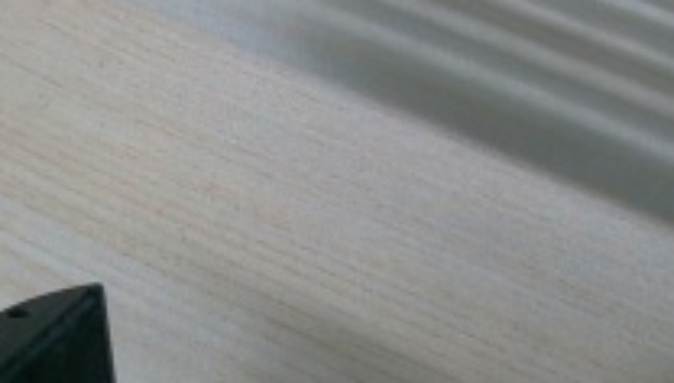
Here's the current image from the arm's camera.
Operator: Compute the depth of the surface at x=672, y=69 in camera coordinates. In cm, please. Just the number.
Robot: 12.2
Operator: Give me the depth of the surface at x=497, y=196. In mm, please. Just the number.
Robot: 122
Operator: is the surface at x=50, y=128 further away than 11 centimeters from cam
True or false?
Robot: true
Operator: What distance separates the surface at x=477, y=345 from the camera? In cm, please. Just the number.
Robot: 11.5
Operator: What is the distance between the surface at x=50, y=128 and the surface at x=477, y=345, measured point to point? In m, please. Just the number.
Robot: 0.091
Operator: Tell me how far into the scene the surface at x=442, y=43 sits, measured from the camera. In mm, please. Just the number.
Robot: 132
